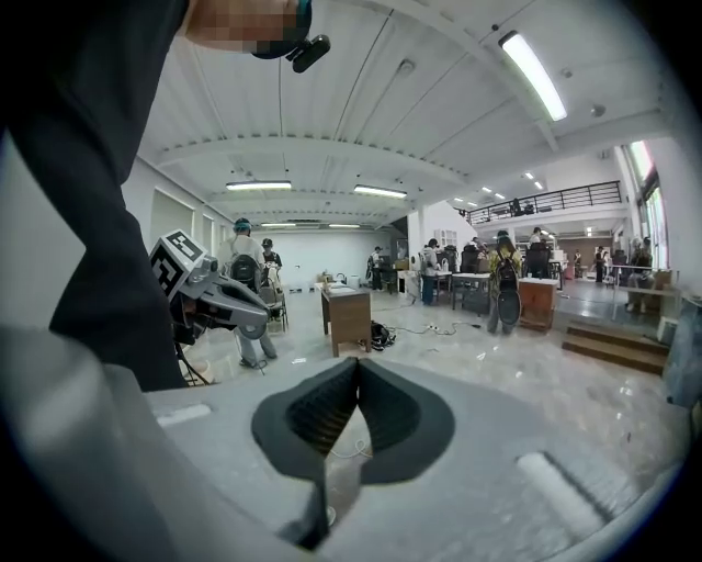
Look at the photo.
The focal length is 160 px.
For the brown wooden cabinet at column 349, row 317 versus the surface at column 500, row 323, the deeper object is the surface at column 500, row 323.
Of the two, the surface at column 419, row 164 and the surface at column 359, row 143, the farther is the surface at column 419, row 164.
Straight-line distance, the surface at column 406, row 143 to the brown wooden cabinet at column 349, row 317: 2.5m.
